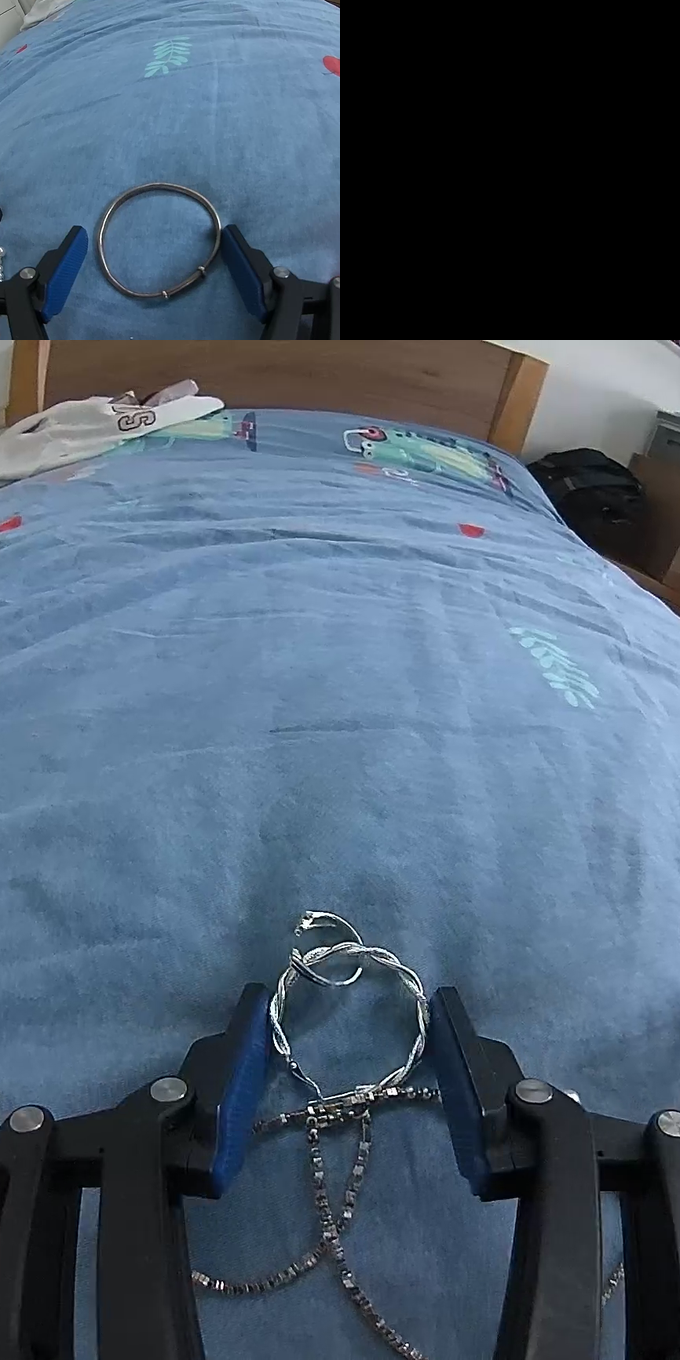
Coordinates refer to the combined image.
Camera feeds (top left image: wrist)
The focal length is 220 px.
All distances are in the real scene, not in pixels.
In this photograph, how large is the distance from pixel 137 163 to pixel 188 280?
82mm

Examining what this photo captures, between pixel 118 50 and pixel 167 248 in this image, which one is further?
pixel 118 50

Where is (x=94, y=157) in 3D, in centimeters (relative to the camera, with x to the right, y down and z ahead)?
(-5.6, -0.9, 15.8)

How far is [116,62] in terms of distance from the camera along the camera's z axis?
245 millimetres

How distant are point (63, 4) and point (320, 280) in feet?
4.123

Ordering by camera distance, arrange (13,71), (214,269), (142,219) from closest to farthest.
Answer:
(214,269) < (142,219) < (13,71)

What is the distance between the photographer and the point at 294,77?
175mm

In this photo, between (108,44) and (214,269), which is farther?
(108,44)

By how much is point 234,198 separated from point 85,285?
0.097m

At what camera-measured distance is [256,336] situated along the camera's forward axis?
76 mm

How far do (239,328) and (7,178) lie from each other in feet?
0.697

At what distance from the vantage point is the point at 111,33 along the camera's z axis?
32.0 centimetres

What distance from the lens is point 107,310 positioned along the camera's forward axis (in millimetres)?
95

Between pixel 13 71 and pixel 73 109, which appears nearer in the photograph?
pixel 73 109

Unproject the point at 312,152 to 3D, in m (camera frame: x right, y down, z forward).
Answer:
(0.097, -0.012, 0.127)

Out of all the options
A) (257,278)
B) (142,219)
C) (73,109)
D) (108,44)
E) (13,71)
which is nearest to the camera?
(257,278)

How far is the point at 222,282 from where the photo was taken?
9.6 cm

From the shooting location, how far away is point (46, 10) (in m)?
0.798

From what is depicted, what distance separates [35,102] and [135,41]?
6.34 inches

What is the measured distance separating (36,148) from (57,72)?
0.159 meters

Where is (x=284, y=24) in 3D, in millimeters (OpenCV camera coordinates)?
(179, -219, 250)

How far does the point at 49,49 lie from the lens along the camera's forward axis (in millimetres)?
360

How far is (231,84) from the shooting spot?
7.11 inches
